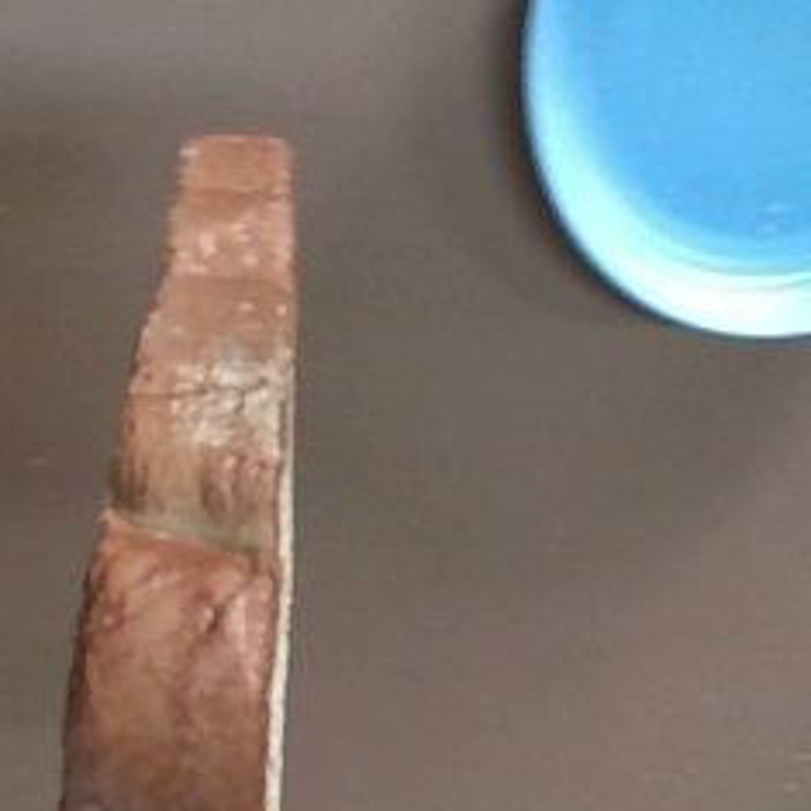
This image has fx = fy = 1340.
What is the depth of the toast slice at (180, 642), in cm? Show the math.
True size ≈ 1.8 cm
Opposite edges: (77, 638), (287, 647)
Size in the image = √((287 − 77)² + (647 − 638)²) = 210 px
Depth = focal length × true size ÷ size in the image = 1340 × 1.8 ÷ 210 = 11.5 cm
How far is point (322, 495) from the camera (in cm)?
47.8
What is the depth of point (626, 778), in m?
0.56
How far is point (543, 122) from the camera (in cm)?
41.5
